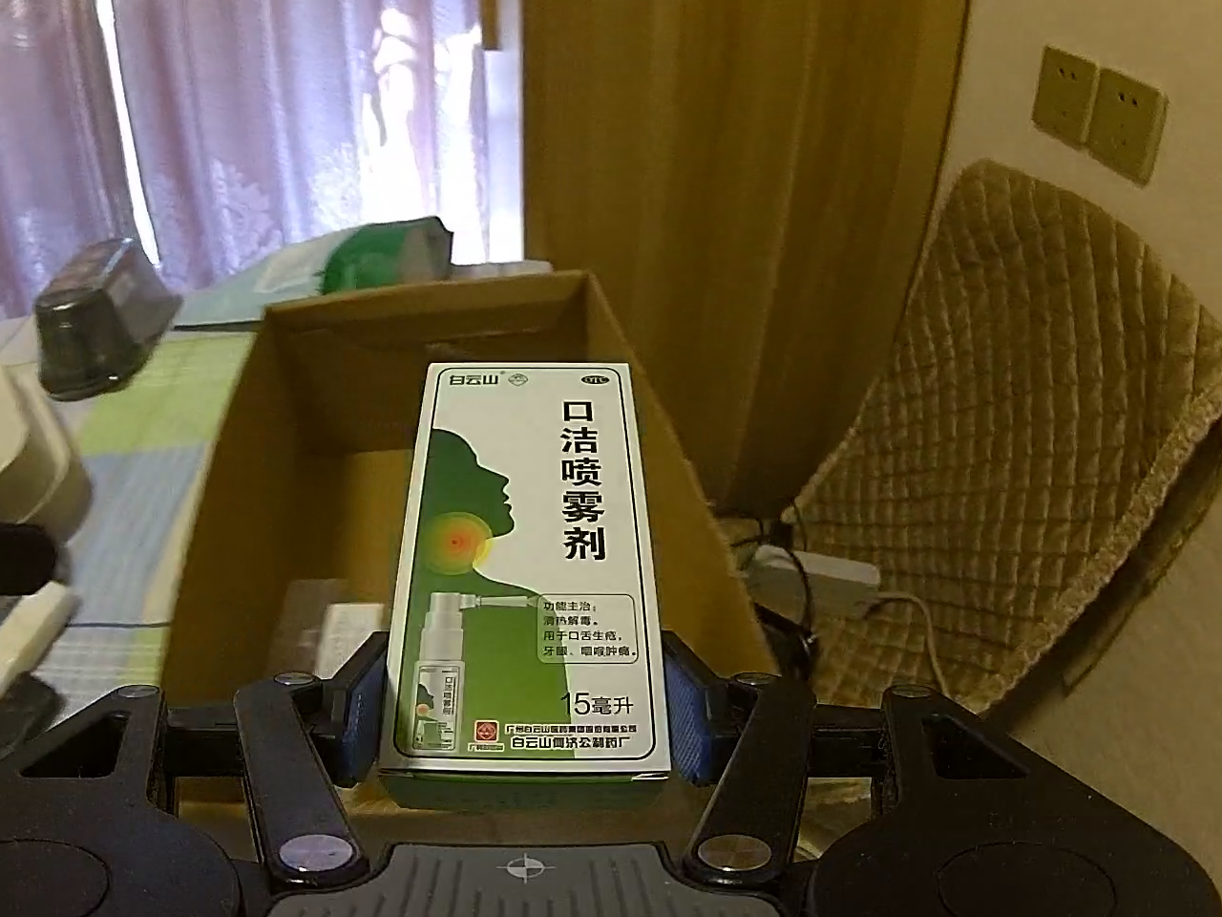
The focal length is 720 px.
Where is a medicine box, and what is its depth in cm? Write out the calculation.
Pixel: (527, 570)
Edge pixels: (396, 573), (653, 570)
Apparent span = √((653 − 396)² + (573 − 570)²) = 257 px
Actual span ≈ 5.0 cm
Distance from the camera = focal length × actual span / apparent span = 720 × 5.0 / 257 = 14.0 cm
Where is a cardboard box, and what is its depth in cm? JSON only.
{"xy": [221, 503], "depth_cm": 31.3}
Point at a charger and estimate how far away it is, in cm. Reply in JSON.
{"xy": [2, 456], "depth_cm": 13.8}
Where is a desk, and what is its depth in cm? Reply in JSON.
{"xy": [145, 427], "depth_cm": 54.3}
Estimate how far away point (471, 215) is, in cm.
149.6
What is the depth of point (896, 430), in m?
0.74
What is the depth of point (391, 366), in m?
0.46
